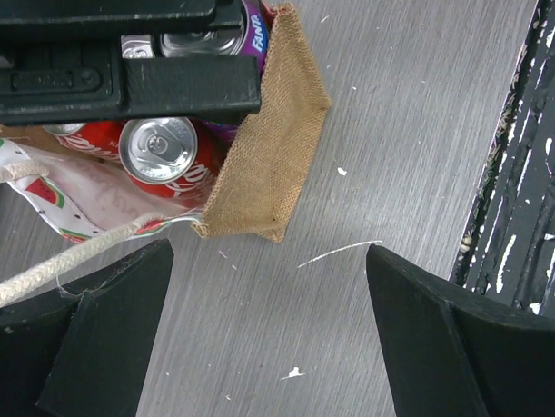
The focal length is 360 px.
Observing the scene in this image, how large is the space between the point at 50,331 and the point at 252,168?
169 mm

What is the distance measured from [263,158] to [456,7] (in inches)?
9.48

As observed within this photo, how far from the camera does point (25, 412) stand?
6.6 cm

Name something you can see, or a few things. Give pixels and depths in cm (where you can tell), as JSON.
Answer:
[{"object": "cream rope handle", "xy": [37, 275]}, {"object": "canvas bag", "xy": [266, 157], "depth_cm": 24.2}, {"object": "desk", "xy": [419, 125], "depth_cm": 31.8}]

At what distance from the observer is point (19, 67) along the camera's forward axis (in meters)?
0.119

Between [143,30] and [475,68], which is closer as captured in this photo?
[143,30]

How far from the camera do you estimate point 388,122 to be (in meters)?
0.324

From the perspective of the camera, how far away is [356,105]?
33.0 cm

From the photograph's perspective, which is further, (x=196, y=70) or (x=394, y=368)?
(x=196, y=70)

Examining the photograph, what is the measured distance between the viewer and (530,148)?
298mm

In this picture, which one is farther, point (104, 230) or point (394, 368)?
point (104, 230)

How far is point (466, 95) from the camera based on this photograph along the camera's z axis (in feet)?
1.024

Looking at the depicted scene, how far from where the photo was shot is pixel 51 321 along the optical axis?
68 millimetres

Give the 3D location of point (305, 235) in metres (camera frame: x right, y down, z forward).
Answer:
(0.026, 0.025, 0.331)

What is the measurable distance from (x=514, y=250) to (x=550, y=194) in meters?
0.054

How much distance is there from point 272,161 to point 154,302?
0.506 feet

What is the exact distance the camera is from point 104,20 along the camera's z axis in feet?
0.364

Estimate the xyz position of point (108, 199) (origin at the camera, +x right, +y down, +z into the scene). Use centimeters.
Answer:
(-13.4, -0.7, 27.9)
